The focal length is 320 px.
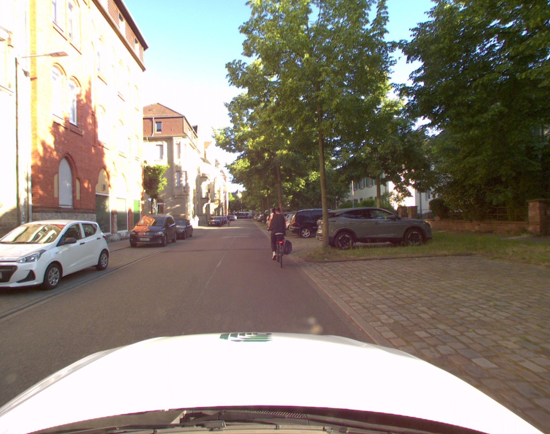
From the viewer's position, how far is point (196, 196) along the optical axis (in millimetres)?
47283

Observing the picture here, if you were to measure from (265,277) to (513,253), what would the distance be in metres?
6.84

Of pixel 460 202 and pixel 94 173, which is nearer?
pixel 94 173

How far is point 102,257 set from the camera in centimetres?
885

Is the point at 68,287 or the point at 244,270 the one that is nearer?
the point at 68,287

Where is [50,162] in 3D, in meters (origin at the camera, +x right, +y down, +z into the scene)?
(-8.97, -2.16, 11.69)

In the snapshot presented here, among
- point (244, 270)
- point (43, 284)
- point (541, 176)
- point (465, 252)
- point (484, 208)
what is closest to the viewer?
point (43, 284)

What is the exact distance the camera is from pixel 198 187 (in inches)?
1976

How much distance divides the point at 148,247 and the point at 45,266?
30.8 ft

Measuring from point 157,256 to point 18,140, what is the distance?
6265 millimetres

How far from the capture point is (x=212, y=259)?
10.5 meters

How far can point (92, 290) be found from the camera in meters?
6.41

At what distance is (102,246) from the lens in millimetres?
8714

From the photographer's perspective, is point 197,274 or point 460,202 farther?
point 460,202

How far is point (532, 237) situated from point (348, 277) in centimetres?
1029

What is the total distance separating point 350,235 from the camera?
12.7 meters

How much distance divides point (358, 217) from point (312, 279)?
6089mm

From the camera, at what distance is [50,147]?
38.4ft

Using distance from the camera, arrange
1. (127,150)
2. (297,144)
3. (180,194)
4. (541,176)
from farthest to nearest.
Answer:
(180,194)
(127,150)
(541,176)
(297,144)

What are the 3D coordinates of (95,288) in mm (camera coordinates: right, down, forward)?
(-3945, 1552, 6558)

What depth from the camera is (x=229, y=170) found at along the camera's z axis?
23.7m

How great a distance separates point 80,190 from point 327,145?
11295 mm

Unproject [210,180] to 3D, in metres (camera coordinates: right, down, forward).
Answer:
(-13.14, -7.15, 61.74)
